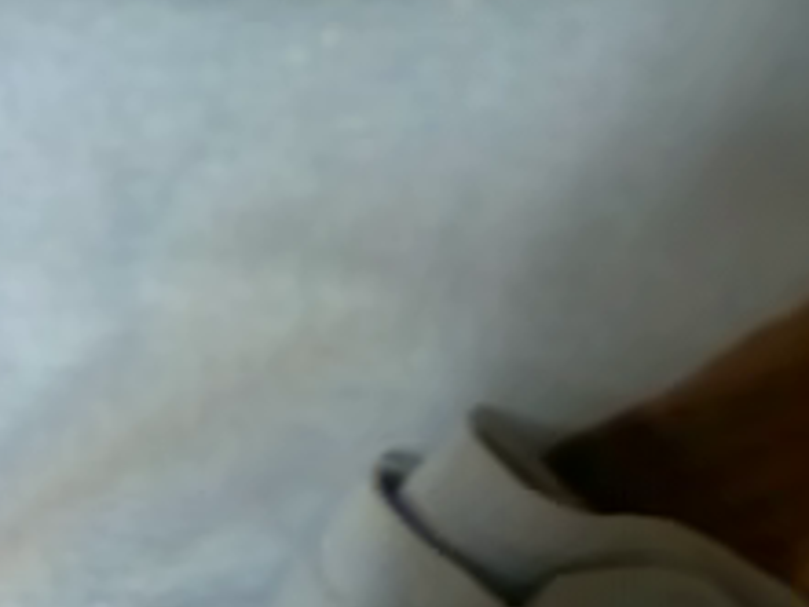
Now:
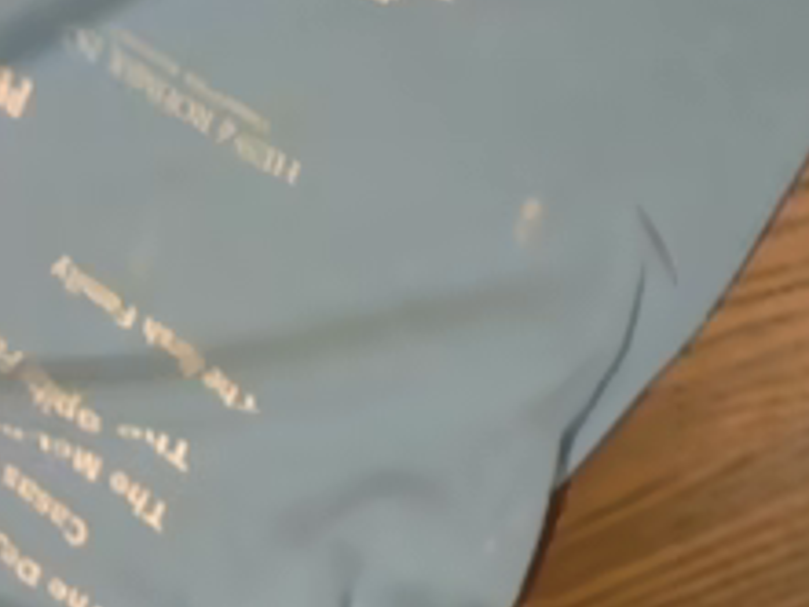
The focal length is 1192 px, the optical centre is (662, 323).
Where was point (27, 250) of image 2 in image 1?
out of view
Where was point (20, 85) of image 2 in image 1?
out of view
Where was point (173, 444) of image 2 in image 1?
out of view
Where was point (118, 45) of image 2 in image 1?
out of view
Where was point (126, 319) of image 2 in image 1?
out of view
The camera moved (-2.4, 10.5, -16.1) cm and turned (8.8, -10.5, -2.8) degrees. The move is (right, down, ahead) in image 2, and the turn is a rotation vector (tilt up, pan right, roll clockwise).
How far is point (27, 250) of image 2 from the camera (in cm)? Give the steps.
Match in image 1: out of view, so can't triangulate
Depth by eye: about 34.8 cm
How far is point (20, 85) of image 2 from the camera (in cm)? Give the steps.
Match in image 1: out of view, so can't triangulate
Depth by eye: about 34.8 cm
